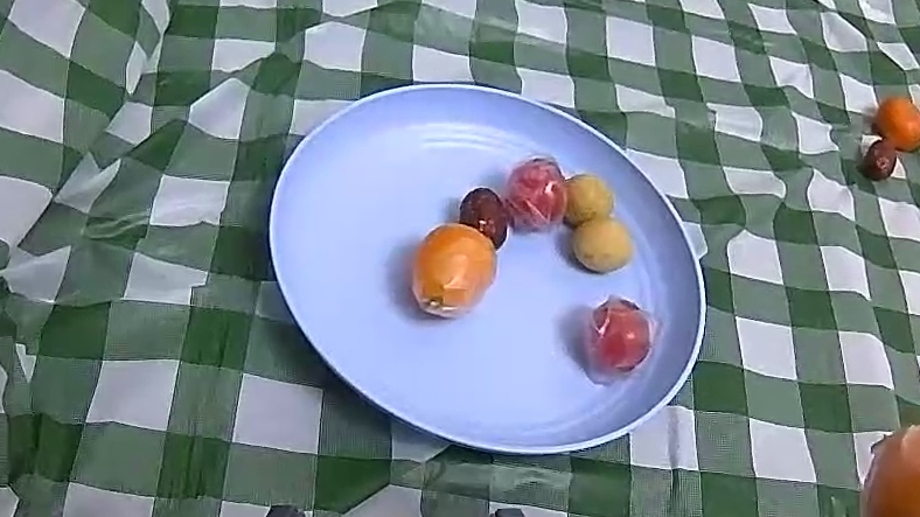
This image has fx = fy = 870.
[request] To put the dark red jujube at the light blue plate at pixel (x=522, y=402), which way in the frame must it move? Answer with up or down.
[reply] Down.
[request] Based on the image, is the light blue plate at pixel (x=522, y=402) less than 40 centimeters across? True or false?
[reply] True.
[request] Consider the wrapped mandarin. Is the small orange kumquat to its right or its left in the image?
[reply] Right.
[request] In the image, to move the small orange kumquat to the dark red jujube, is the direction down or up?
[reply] Down.
